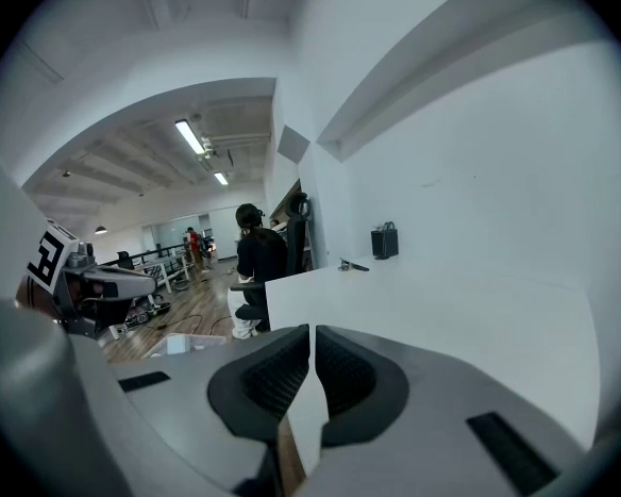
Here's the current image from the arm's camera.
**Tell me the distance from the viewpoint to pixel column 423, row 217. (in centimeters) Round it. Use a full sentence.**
The distance between the lens and pixel column 423, row 217 is 55 centimeters.

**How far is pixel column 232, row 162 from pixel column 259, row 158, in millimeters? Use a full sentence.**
In the real scene, pixel column 232, row 162 and pixel column 259, row 158 are separated by 818 millimeters, point to point.

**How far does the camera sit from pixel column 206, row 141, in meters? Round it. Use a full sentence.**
From where the picture was taken, pixel column 206, row 141 is about 2.43 meters away.

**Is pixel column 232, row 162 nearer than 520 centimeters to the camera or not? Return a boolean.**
True

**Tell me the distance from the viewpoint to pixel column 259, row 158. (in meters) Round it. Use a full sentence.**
The z-distance from the camera to pixel column 259, row 158 is 4.12 meters.

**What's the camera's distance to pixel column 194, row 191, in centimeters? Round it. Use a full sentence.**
The camera sees pixel column 194, row 191 at a depth of 453 centimeters.

